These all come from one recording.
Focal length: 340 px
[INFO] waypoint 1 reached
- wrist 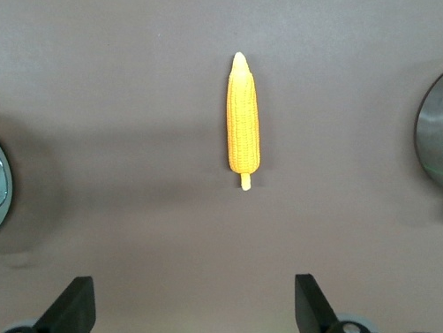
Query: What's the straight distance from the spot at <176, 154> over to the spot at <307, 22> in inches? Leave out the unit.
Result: 11.3
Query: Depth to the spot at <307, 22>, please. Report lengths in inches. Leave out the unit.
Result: 19.8
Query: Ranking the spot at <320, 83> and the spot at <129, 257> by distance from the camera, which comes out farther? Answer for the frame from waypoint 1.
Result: spot at <129, 257>
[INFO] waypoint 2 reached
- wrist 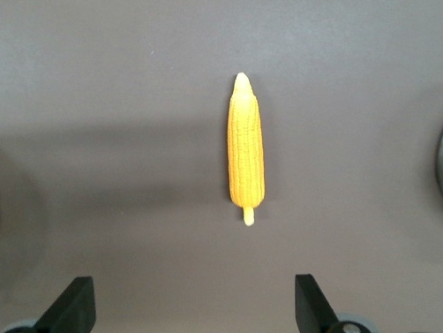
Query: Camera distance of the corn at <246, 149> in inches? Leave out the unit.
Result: 17.8
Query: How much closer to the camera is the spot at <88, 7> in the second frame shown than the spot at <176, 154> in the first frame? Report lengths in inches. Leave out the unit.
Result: 4.6
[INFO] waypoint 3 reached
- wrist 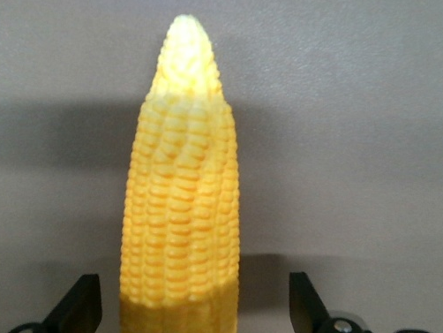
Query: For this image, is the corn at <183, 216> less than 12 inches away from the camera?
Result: yes
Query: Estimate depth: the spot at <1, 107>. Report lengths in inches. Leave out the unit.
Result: 5.8
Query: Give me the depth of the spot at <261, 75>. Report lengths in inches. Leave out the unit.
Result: 5.8
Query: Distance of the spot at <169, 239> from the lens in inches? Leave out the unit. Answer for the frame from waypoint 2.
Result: 20.8
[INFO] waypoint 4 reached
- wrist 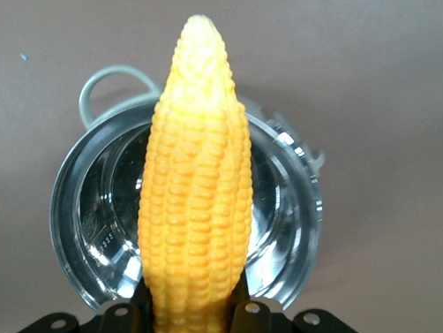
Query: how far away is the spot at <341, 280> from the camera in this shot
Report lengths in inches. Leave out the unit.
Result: 17.9
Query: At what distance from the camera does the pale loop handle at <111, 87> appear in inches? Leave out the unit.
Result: 15.6
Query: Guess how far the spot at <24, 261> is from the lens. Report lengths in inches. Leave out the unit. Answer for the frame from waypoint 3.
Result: 6.4
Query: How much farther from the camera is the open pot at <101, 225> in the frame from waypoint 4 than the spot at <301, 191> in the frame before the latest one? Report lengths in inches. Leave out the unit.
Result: 7.8
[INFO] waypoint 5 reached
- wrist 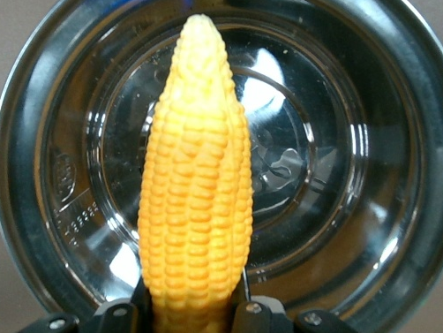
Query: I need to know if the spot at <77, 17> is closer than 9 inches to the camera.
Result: yes
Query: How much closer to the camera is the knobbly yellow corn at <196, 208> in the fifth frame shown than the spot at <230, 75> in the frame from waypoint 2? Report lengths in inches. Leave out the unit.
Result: 13.6
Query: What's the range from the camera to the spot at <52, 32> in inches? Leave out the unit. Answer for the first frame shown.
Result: 20.2
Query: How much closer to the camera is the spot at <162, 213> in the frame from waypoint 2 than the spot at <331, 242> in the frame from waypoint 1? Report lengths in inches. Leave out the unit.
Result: 3.1
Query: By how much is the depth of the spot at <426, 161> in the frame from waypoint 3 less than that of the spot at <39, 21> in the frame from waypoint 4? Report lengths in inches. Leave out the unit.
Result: 8.8
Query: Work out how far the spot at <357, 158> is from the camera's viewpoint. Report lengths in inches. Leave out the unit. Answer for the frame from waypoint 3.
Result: 6.1
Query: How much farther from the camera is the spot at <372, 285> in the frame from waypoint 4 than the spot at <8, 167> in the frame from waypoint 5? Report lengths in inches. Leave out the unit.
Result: 11.2
